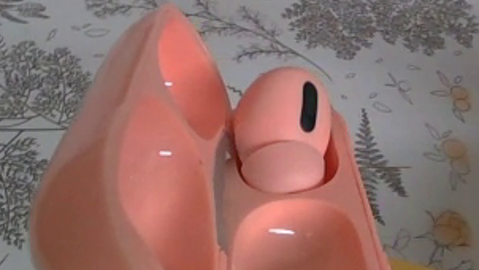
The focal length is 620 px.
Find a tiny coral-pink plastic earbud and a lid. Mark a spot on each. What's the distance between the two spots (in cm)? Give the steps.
Tiny coral-pink plastic earbud: pixel (281, 116), depth ~ 8.8 cm
Lid: pixel (130, 259), depth ~ 5.2 cm
Difference across the image ~ 1.5 cm
Depth difference = 8.8 - 5.2 = 3.6 cm
Distance = sqrt(difference across the image**2 + depth difference**2) = sqrt(1.5**2 + 3.6**2) = 3.9 cm
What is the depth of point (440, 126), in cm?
31.9
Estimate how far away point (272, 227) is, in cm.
7.8
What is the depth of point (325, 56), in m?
0.331
